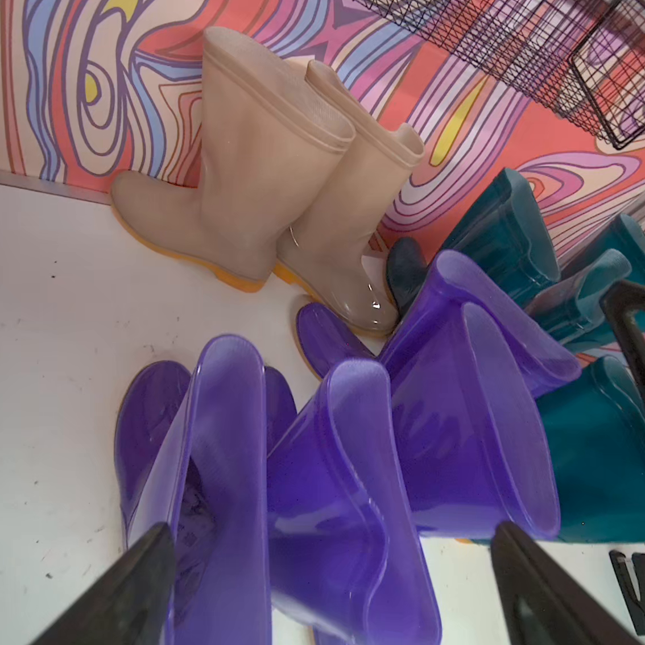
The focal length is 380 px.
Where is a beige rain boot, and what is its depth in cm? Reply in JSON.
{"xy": [275, 136], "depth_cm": 37.3}
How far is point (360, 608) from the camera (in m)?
0.181
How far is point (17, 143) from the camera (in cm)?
48.2
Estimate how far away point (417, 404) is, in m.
0.351
